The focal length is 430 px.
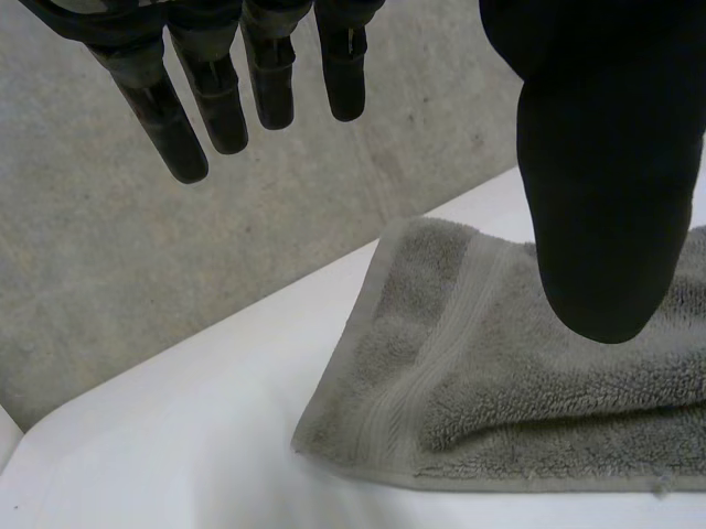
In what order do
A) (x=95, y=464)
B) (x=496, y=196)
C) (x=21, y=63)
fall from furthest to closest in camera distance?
(x=496, y=196) > (x=21, y=63) > (x=95, y=464)

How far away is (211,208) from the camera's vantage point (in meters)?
0.586

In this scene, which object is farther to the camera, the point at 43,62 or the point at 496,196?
the point at 496,196

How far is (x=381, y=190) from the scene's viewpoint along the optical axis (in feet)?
2.251

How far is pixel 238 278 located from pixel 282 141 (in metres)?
0.204

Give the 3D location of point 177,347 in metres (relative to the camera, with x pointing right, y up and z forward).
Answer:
(-0.237, -0.107, 0.578)

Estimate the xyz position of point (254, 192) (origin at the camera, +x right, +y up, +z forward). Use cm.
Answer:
(-14.0, 10.6, 60.6)

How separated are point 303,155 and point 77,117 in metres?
0.281

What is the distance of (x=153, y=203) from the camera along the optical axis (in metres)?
0.556

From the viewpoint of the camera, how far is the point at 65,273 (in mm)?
528

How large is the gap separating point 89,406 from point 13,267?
0.613ft

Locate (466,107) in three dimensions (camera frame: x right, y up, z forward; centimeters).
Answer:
(18.9, 27.1, 72.7)

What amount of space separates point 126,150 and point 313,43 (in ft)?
0.961

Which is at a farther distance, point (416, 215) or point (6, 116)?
point (416, 215)

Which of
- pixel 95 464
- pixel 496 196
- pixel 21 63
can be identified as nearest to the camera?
pixel 95 464

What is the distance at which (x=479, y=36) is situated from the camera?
717 mm

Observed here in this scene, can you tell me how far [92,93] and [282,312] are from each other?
347 millimetres

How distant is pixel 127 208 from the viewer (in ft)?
1.788

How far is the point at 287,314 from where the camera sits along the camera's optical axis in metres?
0.531

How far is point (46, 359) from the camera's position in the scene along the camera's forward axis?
0.534 meters

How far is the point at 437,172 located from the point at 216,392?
49.7cm

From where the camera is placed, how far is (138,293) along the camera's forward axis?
565 mm
